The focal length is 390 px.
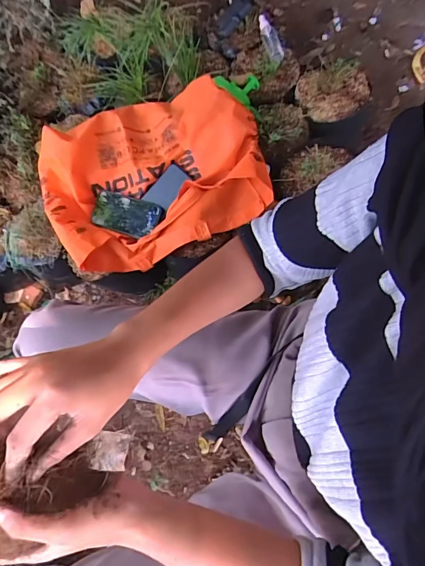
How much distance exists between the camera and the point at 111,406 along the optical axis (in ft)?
1.007

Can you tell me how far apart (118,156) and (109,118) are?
2.91 inches

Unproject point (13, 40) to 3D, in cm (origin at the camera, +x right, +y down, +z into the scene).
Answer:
(-50.2, -61.2, 99.2)

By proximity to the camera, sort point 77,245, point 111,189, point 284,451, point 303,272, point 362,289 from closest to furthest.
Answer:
1. point 362,289
2. point 303,272
3. point 284,451
4. point 77,245
5. point 111,189

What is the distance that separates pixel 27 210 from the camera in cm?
85.2

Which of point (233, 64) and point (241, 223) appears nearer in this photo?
point (241, 223)

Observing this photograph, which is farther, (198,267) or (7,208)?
(7,208)

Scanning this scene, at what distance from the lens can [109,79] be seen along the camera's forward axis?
891mm

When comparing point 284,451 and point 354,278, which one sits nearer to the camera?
point 354,278

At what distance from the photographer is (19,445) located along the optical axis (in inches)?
10.67

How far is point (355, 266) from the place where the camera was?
11.78 inches

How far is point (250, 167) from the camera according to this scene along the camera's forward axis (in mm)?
699

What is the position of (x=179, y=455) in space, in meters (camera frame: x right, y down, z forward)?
(-0.067, 0.348, 0.792)

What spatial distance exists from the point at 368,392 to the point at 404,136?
0.183 meters

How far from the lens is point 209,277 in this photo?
1.295 ft

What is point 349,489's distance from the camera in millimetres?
294

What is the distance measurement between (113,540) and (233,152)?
64.5 centimetres

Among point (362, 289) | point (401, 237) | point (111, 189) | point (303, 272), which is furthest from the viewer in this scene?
point (111, 189)

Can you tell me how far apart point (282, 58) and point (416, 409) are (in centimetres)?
83.7

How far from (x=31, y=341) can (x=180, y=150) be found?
482mm

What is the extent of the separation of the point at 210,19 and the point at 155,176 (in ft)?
1.334

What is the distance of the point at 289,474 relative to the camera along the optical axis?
441 mm

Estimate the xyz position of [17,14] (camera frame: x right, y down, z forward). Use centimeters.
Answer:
(-45.5, -62.6, 91.6)
